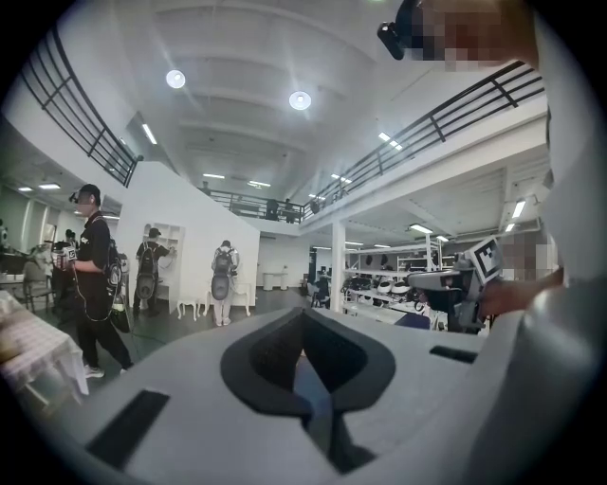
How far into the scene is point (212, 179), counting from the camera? It's roughly 6.94 m from the lens.
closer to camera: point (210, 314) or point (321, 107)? Closer: point (210, 314)
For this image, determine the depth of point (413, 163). I'd say 1.67 m.
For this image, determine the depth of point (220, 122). Roughly 3.92 m.
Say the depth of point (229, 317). 2.58 m or so.
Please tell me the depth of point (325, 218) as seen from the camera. Point (325, 218) sits about 4.00 m away.
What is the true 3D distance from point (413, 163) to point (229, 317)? Close to 4.32 m.
